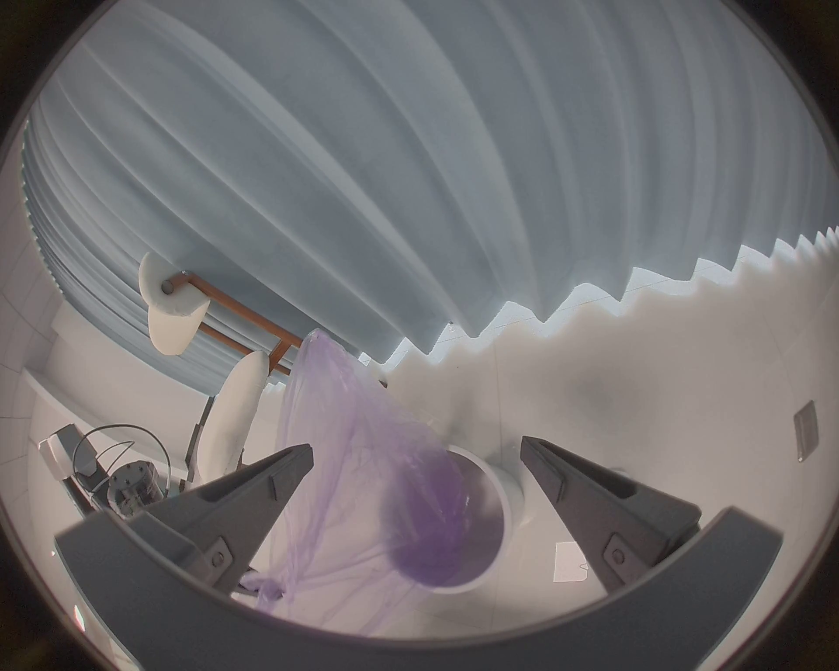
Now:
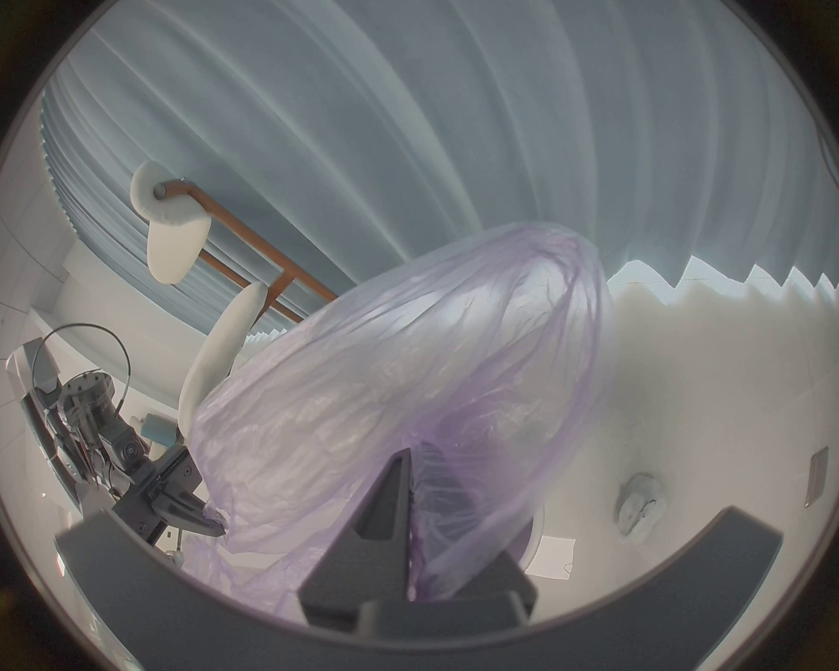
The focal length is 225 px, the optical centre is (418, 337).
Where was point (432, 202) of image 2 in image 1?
[399, 268]
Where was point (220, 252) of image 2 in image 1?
[216, 321]
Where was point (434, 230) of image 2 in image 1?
[404, 291]
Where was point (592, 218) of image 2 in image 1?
[530, 267]
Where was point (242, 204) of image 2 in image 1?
[234, 281]
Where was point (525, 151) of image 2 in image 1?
[468, 219]
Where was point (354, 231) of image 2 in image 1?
[336, 297]
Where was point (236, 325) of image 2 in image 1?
[248, 393]
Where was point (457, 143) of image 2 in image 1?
[411, 229]
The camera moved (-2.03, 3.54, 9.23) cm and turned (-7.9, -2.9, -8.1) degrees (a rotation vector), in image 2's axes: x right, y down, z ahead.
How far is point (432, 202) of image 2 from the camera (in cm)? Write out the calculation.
In image 1: (399, 268)
Lens distortion: too large to triangulate
Estimated depth ≈ 43.1 cm
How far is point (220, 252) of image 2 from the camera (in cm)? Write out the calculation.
In image 1: (216, 321)
Lens distortion: too large to triangulate
Estimated depth ≈ 58.2 cm
